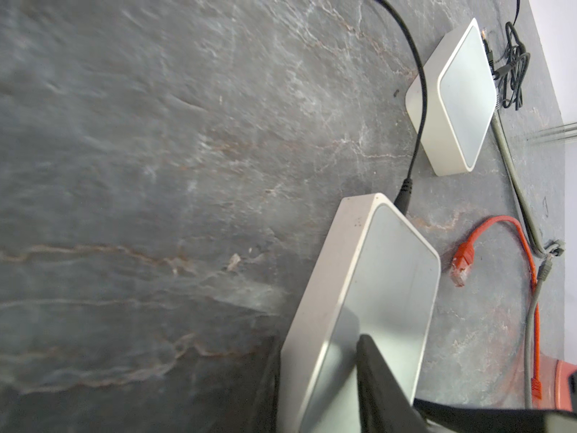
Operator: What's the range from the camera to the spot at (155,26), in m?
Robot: 0.082 metres
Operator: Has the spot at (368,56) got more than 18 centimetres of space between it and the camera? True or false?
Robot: false
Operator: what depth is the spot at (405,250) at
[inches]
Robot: 4.5 inches
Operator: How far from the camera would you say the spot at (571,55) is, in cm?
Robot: 44.6 centimetres
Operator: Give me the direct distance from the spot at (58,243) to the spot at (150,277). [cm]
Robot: 2.3 centimetres
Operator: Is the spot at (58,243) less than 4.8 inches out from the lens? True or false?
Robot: true
